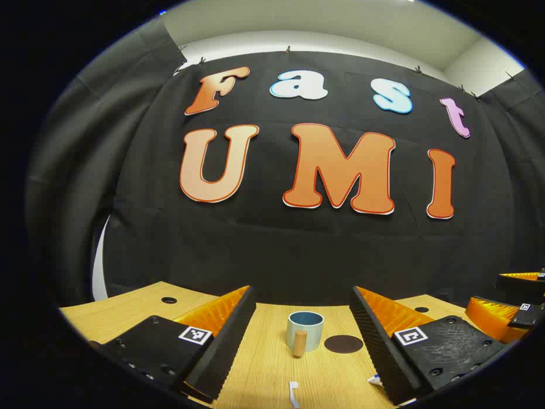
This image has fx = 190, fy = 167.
Q1. So which is further, point <366, 246> or point <147, 139>?
A1. point <147, 139>

Q2. Depth reading at point <274, 129>?
A2. 568 mm

Q3. What distance is point <223, 161> from the camera at?
A3. 586 mm

Q4. What is the distance between the camera and point <283, 237>?
A4. 555 mm

